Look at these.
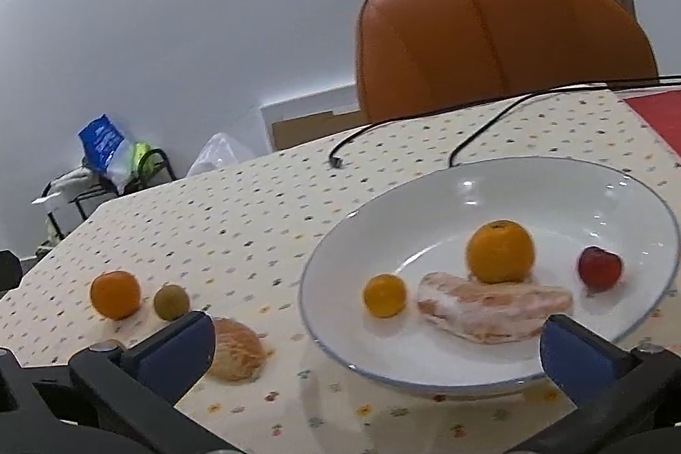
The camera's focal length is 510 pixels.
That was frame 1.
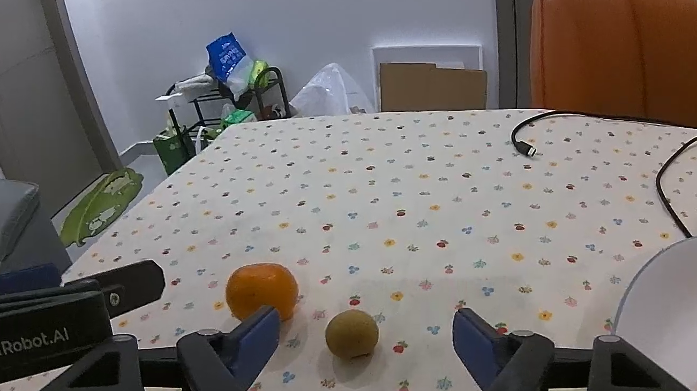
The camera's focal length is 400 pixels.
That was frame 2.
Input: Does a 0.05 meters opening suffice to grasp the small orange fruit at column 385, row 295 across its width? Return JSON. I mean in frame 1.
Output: {"answer": true}
